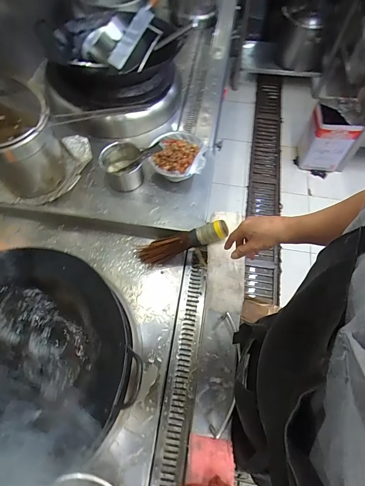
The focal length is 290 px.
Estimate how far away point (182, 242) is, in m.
0.773
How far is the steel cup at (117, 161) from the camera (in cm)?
87.1
